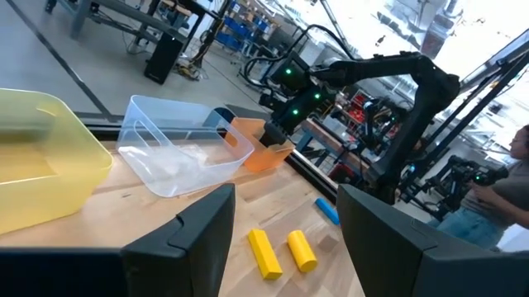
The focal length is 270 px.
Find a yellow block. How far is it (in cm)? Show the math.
Pixel: (261, 247)
Endpoints: (253, 230), (274, 279)
Size in the image = sqrt((274 - 253)**2 + (279 - 230)**2) = 53 px
Real size ~ 7.5 cm
Depth = focal length * real size / size in the image = 270 * 7.5 / 53 = 38.2 cm
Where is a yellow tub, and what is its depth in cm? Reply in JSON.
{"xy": [55, 160], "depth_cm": 29.7}
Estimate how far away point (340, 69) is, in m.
0.57
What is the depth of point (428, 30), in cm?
362.2
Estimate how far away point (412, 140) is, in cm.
62.6
